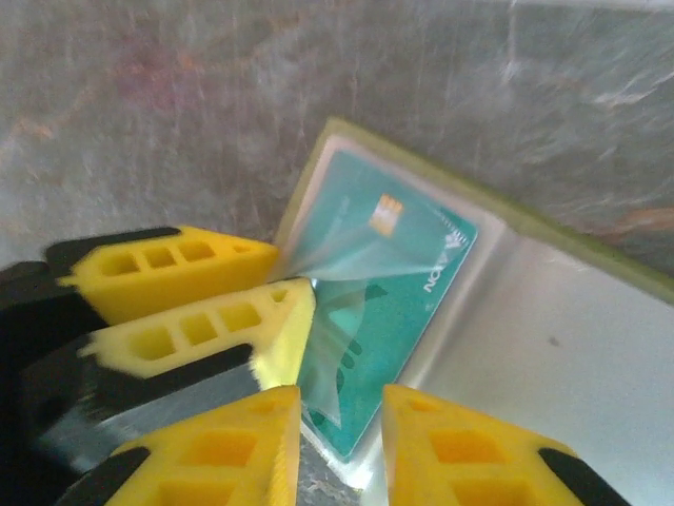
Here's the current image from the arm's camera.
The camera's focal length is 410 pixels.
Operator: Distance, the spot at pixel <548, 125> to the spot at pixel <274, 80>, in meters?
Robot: 0.103
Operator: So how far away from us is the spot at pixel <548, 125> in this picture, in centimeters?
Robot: 10.6
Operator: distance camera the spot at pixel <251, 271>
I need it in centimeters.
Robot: 14.3
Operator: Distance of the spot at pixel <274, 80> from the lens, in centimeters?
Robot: 16.1
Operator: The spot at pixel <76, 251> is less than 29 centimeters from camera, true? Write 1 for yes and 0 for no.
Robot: 1
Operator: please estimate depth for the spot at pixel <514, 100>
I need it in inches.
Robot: 4.4
